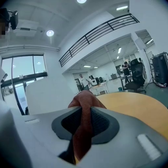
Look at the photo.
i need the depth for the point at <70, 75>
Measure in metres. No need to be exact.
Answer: Around 4.61 m.
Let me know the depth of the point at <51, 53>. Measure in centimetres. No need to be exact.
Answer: The camera is 357 cm from the point at <51, 53>.
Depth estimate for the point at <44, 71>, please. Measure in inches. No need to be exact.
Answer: 125 in from the camera.
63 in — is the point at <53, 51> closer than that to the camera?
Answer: No.
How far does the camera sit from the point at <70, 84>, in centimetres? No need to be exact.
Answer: Maybe 437 cm.
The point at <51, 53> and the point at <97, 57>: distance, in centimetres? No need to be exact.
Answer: 393 cm or so.
